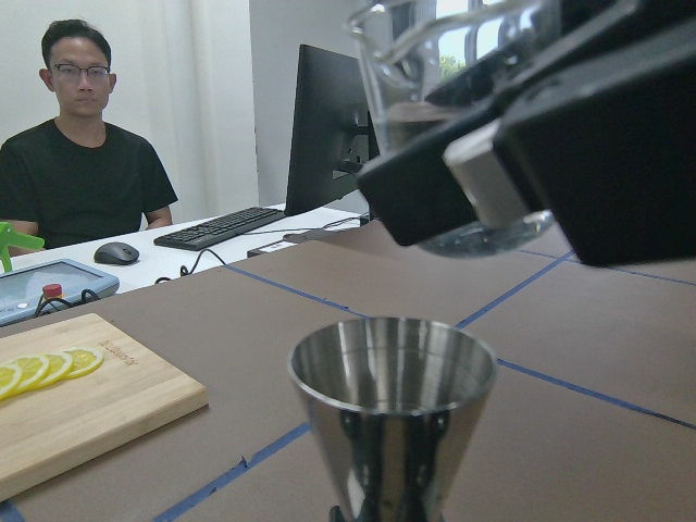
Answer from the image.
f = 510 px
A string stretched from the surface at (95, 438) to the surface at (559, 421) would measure 37 centimetres.
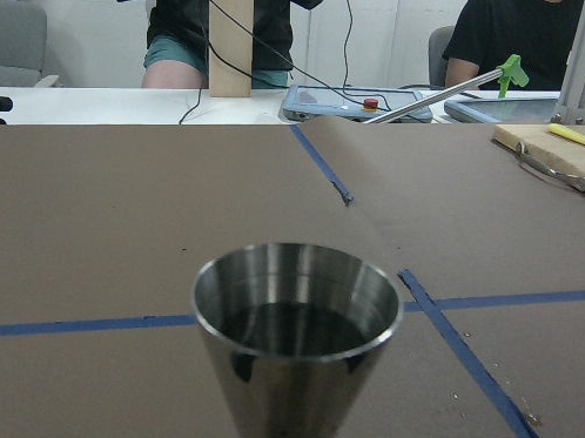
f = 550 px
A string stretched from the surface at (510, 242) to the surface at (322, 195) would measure 16 centimetres.
